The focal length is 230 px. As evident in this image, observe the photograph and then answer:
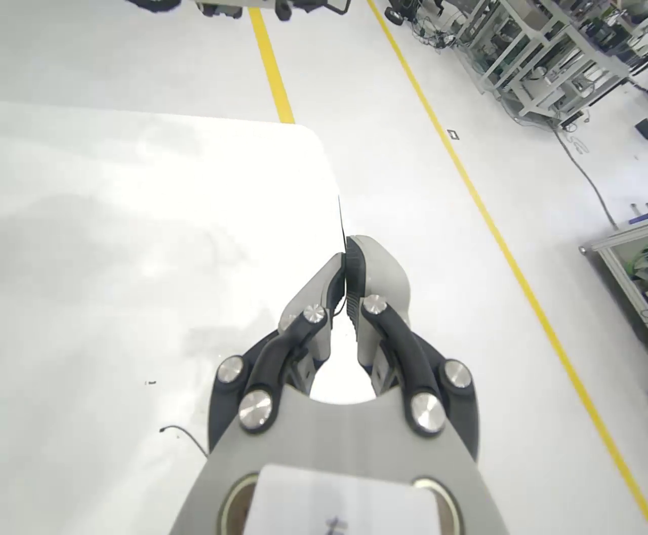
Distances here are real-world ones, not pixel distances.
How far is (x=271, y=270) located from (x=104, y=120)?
0.390 meters

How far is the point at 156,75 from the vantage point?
1279 millimetres

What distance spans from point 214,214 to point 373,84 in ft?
7.519

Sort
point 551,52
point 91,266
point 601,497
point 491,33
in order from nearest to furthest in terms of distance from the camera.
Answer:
point 91,266, point 601,497, point 551,52, point 491,33

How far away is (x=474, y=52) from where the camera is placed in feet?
10.539

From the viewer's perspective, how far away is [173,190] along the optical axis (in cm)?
39.6

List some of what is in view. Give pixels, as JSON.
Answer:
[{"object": "thin black zip tie", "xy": [340, 218]}, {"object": "curved tie", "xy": [191, 436]}]

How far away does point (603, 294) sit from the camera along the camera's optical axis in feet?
6.905

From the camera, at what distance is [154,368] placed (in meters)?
0.303

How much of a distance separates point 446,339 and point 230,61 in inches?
89.52

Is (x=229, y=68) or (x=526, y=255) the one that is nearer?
(x=229, y=68)

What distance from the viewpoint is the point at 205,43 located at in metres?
1.502

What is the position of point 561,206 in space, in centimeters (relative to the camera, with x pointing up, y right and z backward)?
(48.2, 240.3, -248.3)

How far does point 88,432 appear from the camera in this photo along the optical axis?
0.260 m

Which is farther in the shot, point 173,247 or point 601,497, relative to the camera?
point 601,497

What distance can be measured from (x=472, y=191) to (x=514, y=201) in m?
0.536

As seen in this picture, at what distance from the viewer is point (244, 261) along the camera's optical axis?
15.72 inches

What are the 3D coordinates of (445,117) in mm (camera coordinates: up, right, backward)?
(1382, 1064, -2338)
